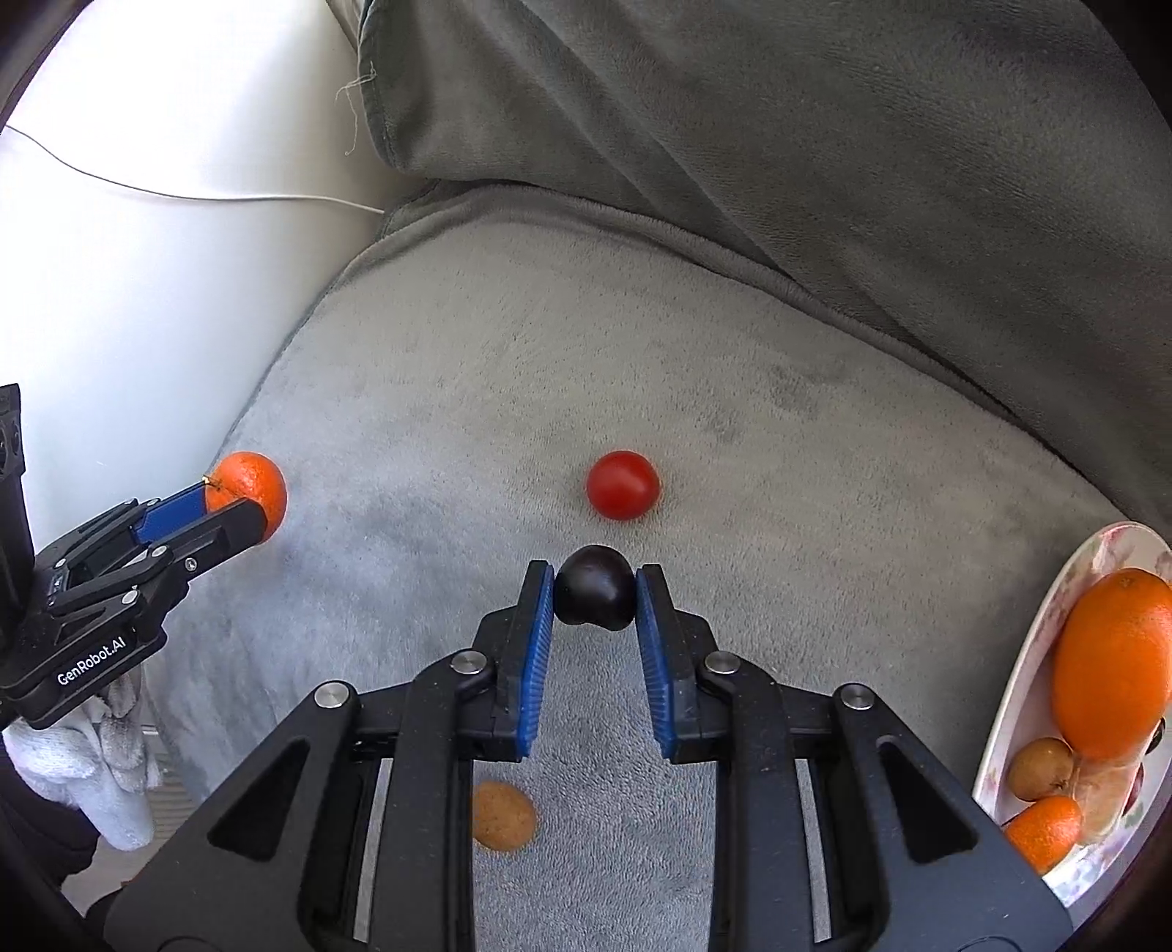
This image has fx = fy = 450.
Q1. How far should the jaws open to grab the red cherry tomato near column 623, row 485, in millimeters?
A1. About 26 millimeters

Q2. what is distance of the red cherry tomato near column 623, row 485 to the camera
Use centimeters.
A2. About 15.2 centimeters

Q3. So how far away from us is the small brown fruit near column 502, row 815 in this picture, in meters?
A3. About 0.114 meters

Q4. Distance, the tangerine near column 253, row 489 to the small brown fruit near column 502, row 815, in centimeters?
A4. About 15.4 centimeters

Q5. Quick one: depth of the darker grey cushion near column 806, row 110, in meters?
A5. About 0.098 meters

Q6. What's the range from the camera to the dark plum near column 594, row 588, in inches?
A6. About 4.7 inches

